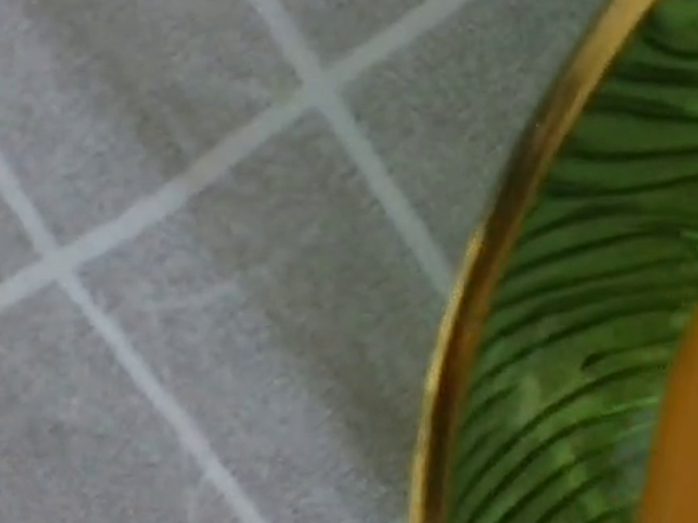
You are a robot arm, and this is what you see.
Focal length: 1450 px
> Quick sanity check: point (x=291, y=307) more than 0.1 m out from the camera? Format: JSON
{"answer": true}
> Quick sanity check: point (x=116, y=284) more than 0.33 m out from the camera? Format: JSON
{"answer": false}
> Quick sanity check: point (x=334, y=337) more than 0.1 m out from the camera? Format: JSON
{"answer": true}
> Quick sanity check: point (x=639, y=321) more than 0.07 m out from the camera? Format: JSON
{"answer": true}
